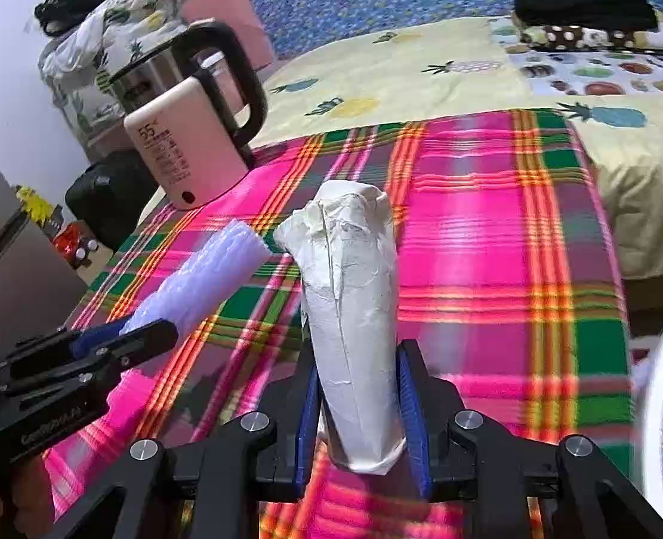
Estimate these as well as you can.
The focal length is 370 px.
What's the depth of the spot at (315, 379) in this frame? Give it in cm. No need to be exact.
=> 10 cm.
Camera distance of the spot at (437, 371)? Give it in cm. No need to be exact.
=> 20 cm.
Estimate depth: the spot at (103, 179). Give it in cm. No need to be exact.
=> 91 cm.
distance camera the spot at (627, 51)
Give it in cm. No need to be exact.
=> 59 cm.
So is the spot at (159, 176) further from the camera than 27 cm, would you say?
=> Yes.
